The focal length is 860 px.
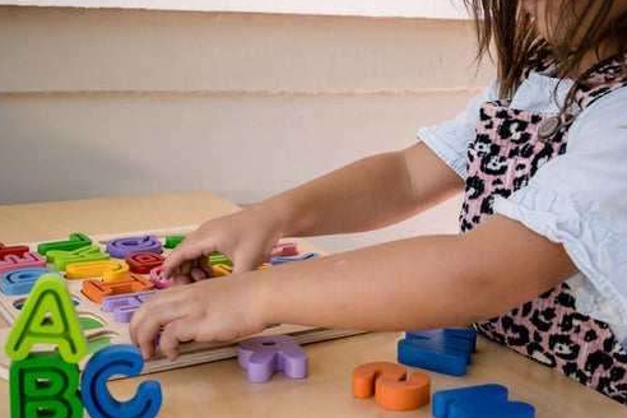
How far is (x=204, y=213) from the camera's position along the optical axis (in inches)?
43.2

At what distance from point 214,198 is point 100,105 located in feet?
0.69

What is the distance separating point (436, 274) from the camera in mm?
642

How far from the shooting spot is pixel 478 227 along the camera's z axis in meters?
0.66

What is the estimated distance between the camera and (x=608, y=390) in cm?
75

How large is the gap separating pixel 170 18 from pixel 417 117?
47 cm

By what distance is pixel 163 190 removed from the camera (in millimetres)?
1281

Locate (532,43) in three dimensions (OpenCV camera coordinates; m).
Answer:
(0.24, -0.18, 0.96)

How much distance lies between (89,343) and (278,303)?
15cm

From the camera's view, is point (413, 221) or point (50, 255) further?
point (413, 221)

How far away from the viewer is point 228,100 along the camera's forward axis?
50.9 inches

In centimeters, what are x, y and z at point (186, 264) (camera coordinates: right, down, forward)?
(-12, 5, 81)

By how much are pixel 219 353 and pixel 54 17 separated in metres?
0.66

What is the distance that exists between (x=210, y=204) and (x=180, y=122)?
18 cm

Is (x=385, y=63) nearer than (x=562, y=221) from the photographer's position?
No

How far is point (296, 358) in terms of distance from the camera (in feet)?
2.11

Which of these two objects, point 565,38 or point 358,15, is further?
point 358,15

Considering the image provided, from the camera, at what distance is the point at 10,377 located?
52cm

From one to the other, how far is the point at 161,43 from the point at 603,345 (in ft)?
2.42

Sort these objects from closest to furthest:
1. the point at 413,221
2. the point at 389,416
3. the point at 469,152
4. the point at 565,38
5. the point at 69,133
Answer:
1. the point at 389,416
2. the point at 565,38
3. the point at 469,152
4. the point at 69,133
5. the point at 413,221

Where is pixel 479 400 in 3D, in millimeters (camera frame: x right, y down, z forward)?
(112, 129, 591)

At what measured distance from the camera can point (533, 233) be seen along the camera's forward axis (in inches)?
25.2

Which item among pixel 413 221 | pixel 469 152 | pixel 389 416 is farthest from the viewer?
pixel 413 221
